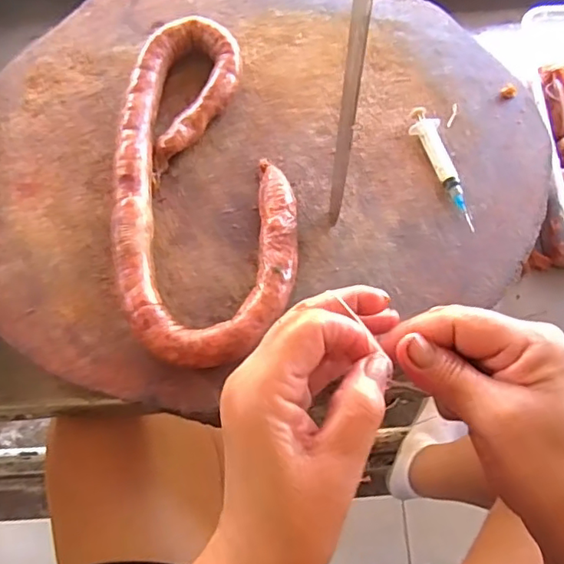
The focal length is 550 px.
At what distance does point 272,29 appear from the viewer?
0.481 m

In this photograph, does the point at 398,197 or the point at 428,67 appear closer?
the point at 398,197

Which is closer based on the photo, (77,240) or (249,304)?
(249,304)

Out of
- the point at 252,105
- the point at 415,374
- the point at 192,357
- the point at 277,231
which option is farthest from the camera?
the point at 252,105

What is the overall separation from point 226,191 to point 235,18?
0.175m

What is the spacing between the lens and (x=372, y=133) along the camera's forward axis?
43.0 cm

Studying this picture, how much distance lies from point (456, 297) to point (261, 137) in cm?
19.7

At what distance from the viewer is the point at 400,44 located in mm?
474

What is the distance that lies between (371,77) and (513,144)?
0.129 meters

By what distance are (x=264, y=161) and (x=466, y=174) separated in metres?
0.159

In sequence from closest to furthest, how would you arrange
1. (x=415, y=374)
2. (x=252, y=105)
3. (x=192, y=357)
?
(x=415, y=374) < (x=192, y=357) < (x=252, y=105)

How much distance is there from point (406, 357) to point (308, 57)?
31.1 centimetres

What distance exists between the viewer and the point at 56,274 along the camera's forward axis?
39.8 centimetres

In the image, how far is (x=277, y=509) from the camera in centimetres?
22.3

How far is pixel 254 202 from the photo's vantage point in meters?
0.418

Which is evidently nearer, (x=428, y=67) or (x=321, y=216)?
(x=321, y=216)

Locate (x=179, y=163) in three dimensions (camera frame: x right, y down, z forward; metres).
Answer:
(-0.079, -0.091, 0.429)

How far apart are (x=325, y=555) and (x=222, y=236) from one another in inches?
9.45

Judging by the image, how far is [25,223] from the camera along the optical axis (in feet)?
1.361

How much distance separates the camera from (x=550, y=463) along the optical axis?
22.9 centimetres

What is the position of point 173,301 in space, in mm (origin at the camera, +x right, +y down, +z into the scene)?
(-74, 13, 382)

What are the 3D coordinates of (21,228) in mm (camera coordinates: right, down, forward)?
(-190, -39, 413)

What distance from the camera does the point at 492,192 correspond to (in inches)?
16.60
